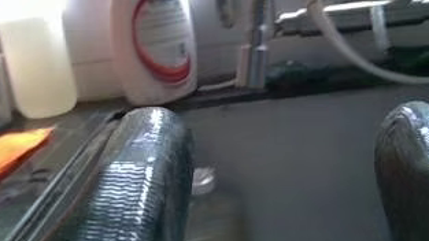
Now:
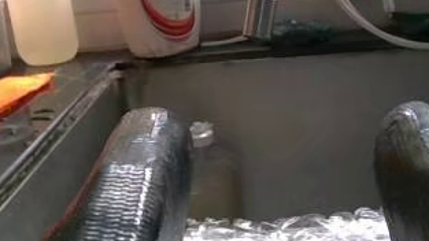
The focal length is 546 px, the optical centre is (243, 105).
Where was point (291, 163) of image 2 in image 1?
[294, 204]
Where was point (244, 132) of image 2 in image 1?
[246, 175]
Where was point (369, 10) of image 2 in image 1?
[363, 47]
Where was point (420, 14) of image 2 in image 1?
[416, 48]
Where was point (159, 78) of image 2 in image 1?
hidden
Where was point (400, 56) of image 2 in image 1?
[398, 92]
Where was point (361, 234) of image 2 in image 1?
out of view
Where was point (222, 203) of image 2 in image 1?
out of view
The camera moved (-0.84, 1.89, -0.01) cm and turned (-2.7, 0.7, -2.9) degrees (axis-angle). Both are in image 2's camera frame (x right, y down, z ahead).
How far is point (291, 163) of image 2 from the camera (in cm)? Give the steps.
Match in image 1: (294, 204)
Lens distortion: small
Without the rotation = (294, 204) rotated by (2.7, -0.7, 2.9) degrees = (283, 180)
Disparity in y = 180 - 163 = 17 px
Pixels from centre = 180 - 105 = 75 px
Depth = (focal length · move down - pixels from centre · move ahead) / disparity = (546 · 1.89 - 75 · (-0.01)) / 17 = (1031.94 - (-0.75)) / 17 = 1032.69 / 17 = 60.7 cm
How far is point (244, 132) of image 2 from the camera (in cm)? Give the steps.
Match in image 1: (246, 175)
Lens distortion: small
Without the rotation = (246, 175) rotated by (2.7, -0.7, 2.9) degrees = (236, 149)
Disparity in y = 149 - 132 = 17 px
Pixels from centre = 149 - 105 = 44 px
Depth = (focal length · move down - pixels from centre · move ahead) / disparity = (546 · 1.89 - 44 · (-0.01)) / 17 = (1031.94 - (-0.44)) / 17 = 1032.38 / 17 = 60.7 cm
